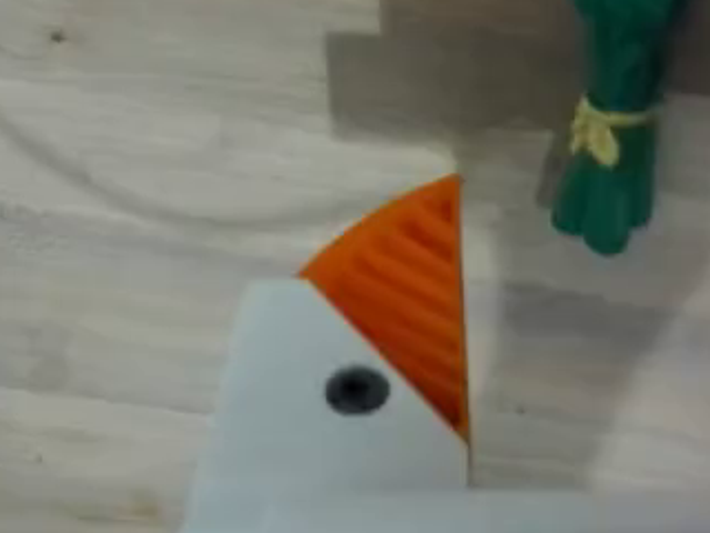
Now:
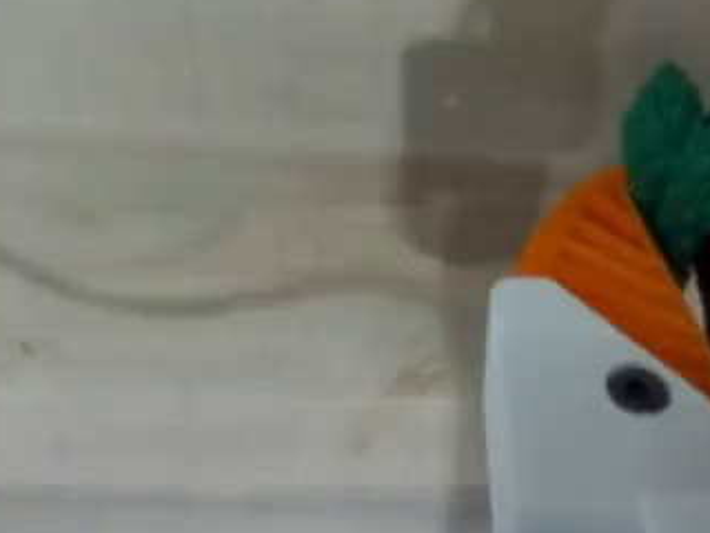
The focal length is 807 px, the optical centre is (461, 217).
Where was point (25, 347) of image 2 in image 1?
[54, 35]
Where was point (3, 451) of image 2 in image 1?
[21, 160]
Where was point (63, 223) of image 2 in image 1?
out of view
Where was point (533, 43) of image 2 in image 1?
out of view
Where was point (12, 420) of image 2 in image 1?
[33, 124]
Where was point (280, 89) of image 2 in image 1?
out of view
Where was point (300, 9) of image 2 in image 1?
out of view
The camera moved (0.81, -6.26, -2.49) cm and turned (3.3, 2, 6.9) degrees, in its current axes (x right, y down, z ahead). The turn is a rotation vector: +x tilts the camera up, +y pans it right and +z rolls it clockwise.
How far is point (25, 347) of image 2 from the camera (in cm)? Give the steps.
Same point in image 1: (54, 35)
Lens distortion: small
Corrected for the turn = (54, 35) rotated by (-3.3, -2, -6.9) degrees = (6, 132)
Disparity in y = 132 - 347 = -215 px
Pixels from centre = 132 - 217 = -85 px
Depth = (focal length × move down - pixels from centre × move ahead) / disparity = (807 × (-6.26) - (-85) × (-2.49)) / (-215) = (-5051.82 - 211.65) / (-215) = -5263.47 / (-215) = 24.5 cm
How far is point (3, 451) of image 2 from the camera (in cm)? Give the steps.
Same point in image 1: (21, 160)
Lens distortion: small
Corrected for the turn = (21, 160) rotated by (-3.3, -2, -6.9) degrees = (-17, 262)
Disparity in y = 262 - 451 = -189 px
Pixels from centre = 262 - 217 = 45 px
Depth = (focal length × move down - pixels from centre × move ahead) / disparity = (807 × (-6.26) - 45 × (-2.49)) / (-189) = (-5051.82 - (-112.05)) / (-189) = -4939.77 / (-189) = 26.1 cm
